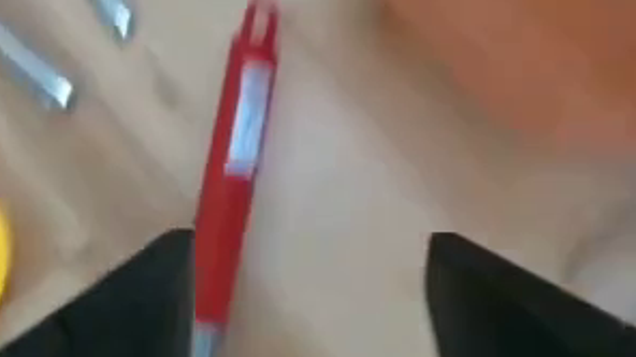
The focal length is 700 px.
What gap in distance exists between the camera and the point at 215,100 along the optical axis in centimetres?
27.2

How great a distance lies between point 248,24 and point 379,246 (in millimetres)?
100

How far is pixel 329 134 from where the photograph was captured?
0.275 metres

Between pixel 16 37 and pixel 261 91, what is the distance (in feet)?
0.333

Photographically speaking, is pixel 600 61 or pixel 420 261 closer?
pixel 420 261

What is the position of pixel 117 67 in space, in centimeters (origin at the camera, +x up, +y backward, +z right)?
(4.4, -27.0, -8.0)

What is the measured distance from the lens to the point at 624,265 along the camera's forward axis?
0.276 m

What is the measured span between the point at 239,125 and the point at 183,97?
0.101 ft

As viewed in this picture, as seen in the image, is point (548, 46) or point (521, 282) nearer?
point (521, 282)

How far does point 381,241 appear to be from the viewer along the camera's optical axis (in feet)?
0.882

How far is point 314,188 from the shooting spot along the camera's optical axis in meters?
0.270

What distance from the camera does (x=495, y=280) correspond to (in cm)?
8.5

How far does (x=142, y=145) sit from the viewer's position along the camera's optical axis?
26.6cm

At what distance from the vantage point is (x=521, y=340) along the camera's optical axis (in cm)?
7.7

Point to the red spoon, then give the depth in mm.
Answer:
(220, 216), 248 mm

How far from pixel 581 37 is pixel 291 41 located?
0.118m

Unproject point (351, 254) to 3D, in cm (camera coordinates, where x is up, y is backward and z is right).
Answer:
(-2.8, -26.7, 1.2)
